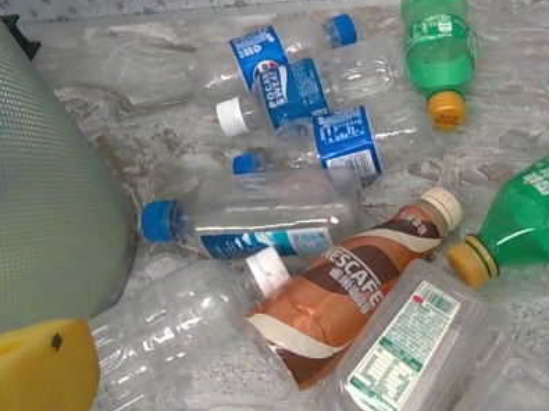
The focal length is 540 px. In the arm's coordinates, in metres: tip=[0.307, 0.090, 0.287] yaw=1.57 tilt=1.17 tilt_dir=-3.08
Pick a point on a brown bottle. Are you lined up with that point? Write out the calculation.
Brown bottle: at (348, 289)
Where the gripper would land if lowered straight down: below the image
Error right in the image ≈ -0.038 m
Error up in the image ≈ 0.111 m
Image right, in the arm's axes = (cos(yaw), sin(yaw)) = (cos(1.57), sin(1.57)) = (0.001, 1.000)
Image up, in the arm's axes = (-sin(yaw), cos(yaw)) = (-1.000, 0.001)
Move = error right × image right + error up × image up = -0.038 × (0.001, 1.000) + 0.111 × (-1.000, 0.001) = (-0.111, -0.038) m
Goal = tip + move = (0.307, 0.090) + (-0.111, -0.038) = (0.196, 0.052) m
Length of the move = √((-0.111)² + (-0.038)²) = 0.117 m
Lined up (within 0.02 m)? 0.117 ≥ 0.02, so no
